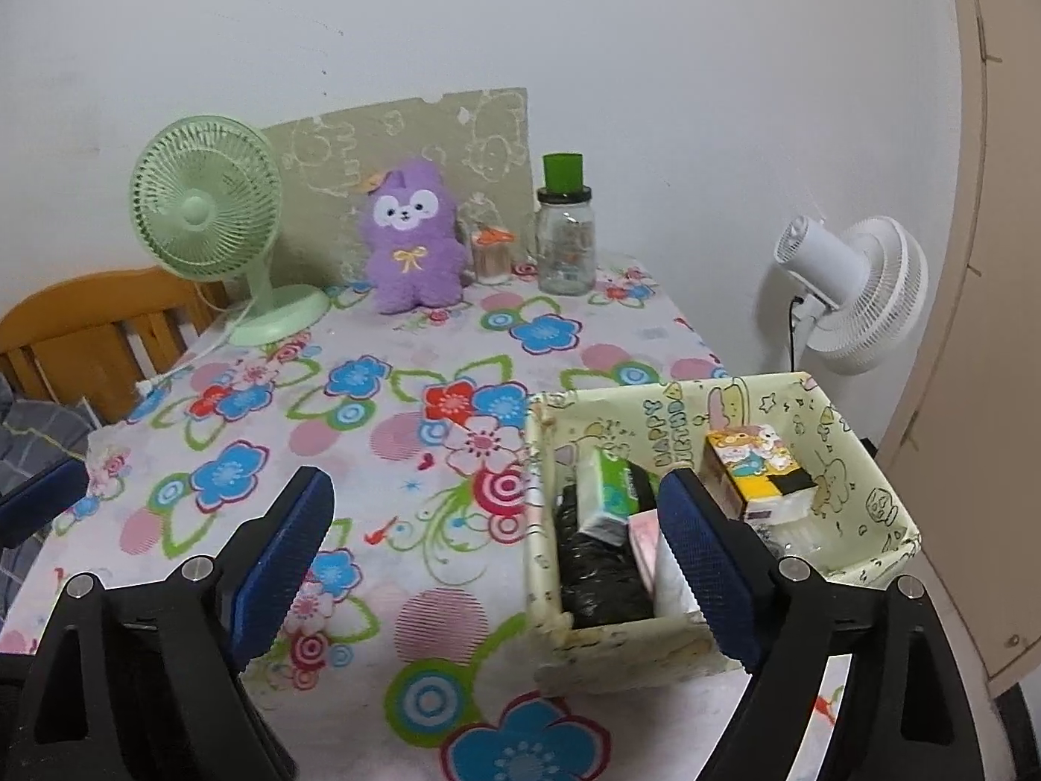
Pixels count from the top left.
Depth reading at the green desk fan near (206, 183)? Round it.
approx. 0.44 metres
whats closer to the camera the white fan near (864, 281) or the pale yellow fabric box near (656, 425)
the pale yellow fabric box
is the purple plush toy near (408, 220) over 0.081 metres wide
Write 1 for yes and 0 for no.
1
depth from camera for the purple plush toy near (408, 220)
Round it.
approx. 0.61 metres
